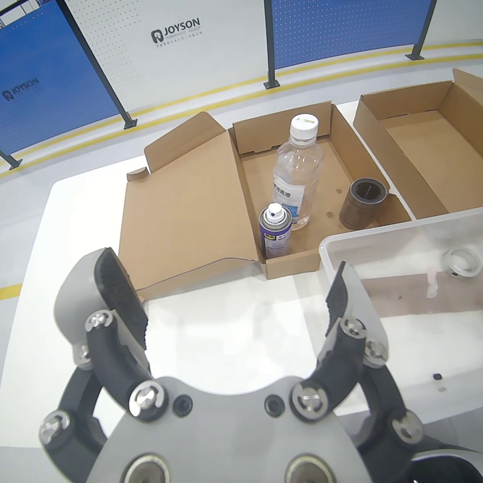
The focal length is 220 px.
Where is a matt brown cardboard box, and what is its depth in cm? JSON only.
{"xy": [190, 227], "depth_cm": 38.2}
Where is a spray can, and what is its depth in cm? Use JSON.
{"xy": [274, 218], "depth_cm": 28.2}
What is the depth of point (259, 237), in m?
0.371
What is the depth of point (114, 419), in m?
0.302
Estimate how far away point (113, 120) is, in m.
2.266
